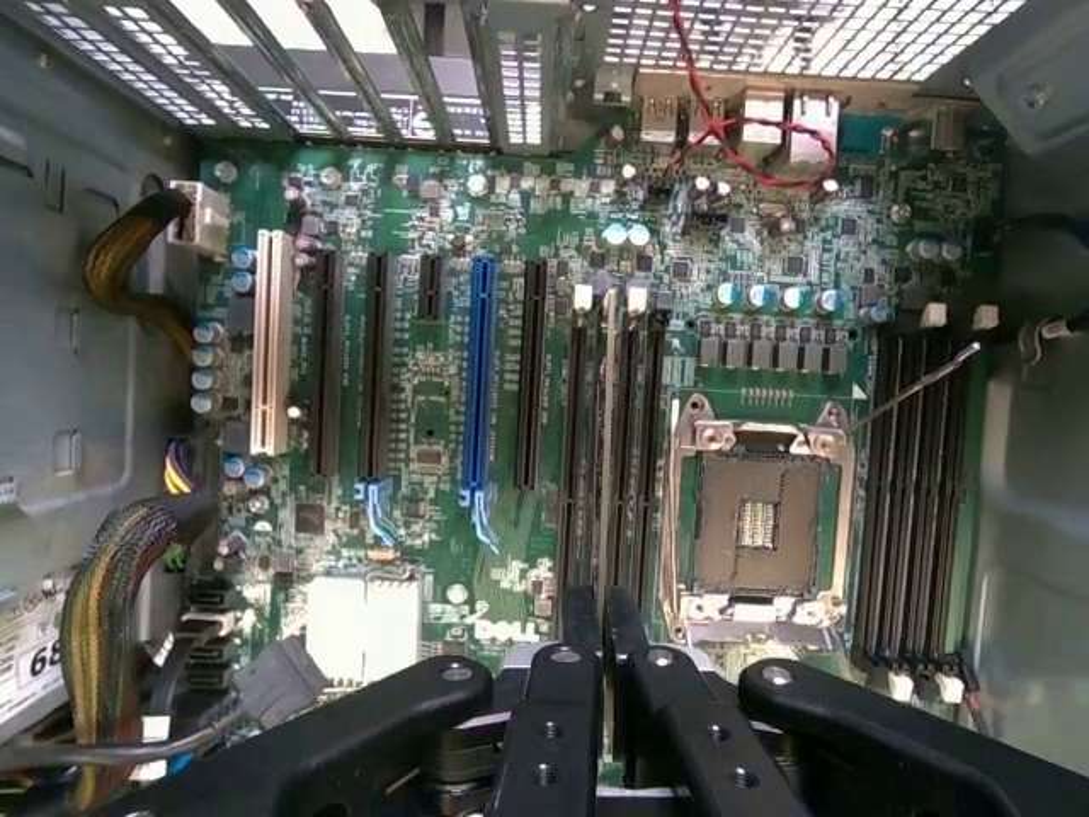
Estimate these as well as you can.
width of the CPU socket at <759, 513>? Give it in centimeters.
I'd put it at 7.7 centimeters.
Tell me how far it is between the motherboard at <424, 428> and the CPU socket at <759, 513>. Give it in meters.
Around 0.140 meters.
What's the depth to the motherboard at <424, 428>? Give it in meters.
Estimated at 0.269 meters.
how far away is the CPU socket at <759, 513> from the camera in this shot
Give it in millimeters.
Close to 273 millimeters.
